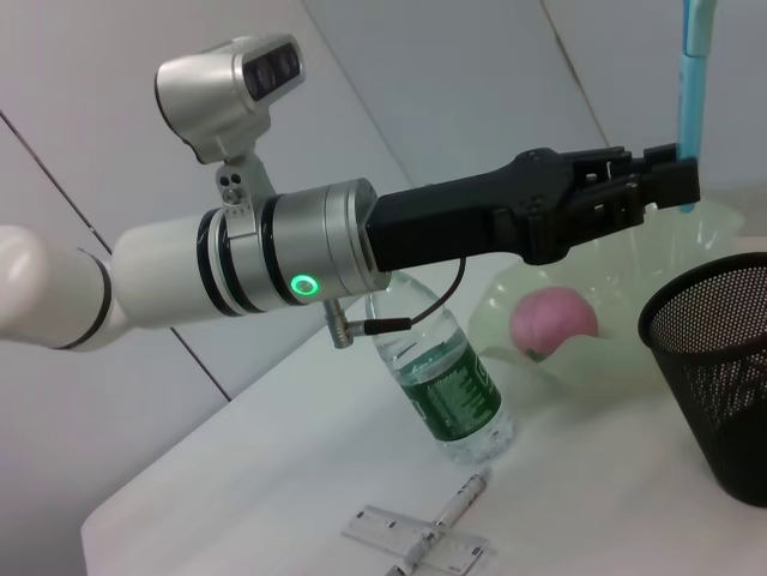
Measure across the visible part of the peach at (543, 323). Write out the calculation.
True size ≈ 6.6 cm
Edge pixels: (511, 337), (589, 303)
Size in the image = sqrt((589 - 511)^2 + (337 - 303)^2) = 85 px
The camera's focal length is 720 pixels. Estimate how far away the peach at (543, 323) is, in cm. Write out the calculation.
Distance from the camera = focal length * true size / size in the image = 720 * 6.6 / 85 = 55.9 cm
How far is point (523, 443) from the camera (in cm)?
53.0
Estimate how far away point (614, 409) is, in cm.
50.6
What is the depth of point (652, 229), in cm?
62.0
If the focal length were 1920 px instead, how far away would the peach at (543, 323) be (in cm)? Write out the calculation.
Distance from the camera = focal length * true size / size in the image = 1920 * 6.6 / 85 = 149.1 cm
